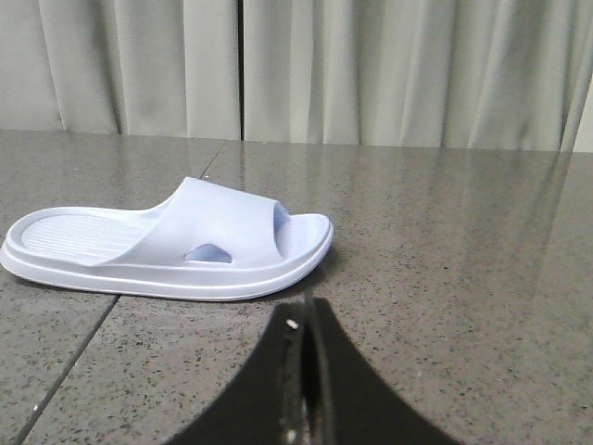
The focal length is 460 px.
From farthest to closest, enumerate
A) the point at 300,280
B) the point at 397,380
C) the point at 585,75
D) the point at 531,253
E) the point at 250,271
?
the point at 585,75
the point at 531,253
the point at 300,280
the point at 250,271
the point at 397,380

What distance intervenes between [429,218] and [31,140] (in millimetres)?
592

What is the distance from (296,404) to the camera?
84 mm

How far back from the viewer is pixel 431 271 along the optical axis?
35.7 centimetres

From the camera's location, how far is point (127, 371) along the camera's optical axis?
0.796ft

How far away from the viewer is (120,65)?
2.331 ft

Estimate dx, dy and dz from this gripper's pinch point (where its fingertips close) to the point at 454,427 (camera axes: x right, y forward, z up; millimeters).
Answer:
(72, 99, -69)

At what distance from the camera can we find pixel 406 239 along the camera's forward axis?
40.9cm

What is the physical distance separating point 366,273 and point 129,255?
6.77 inches

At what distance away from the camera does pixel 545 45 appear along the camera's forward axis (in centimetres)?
68.7

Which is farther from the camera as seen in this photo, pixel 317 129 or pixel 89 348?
pixel 317 129

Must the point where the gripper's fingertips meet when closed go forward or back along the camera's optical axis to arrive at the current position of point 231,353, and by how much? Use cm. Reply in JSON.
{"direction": "forward", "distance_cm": 14.2}

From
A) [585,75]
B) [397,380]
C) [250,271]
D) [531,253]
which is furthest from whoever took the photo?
[585,75]

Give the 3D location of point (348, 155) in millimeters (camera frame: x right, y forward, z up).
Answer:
(83, 685, 85)

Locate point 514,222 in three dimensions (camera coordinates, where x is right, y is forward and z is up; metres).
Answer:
(0.219, 0.456, -0.011)

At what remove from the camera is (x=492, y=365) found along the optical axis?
0.842ft

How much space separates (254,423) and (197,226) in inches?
9.80

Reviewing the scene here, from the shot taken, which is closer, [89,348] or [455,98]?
[89,348]

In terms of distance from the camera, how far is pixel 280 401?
72 millimetres

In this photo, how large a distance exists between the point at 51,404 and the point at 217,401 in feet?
0.63

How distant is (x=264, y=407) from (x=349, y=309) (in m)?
0.24

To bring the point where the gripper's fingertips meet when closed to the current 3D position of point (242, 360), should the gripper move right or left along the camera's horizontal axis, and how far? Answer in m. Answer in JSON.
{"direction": "left", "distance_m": 0.031}

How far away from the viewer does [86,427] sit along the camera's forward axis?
0.21 meters

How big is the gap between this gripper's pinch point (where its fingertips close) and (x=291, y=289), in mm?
208

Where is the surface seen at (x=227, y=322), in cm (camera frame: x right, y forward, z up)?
(-4.1, 28.5, -6.9)

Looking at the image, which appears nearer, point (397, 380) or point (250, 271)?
point (397, 380)

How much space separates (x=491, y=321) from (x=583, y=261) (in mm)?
144
